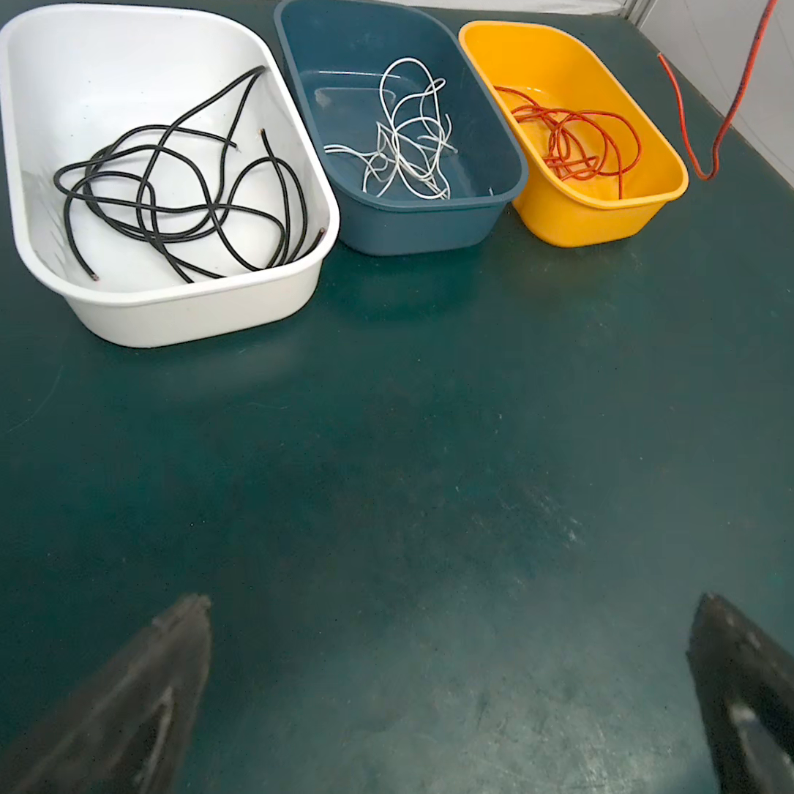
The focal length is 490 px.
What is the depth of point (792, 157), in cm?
67.9
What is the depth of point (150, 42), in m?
0.368
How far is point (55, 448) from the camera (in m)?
0.258
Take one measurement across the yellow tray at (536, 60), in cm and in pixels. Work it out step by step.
True size ≈ 25.7 cm
Edges: (469, 23), (636, 232)
Apparent size = √((636 - 469)² + (232 - 23)²) = 268 px
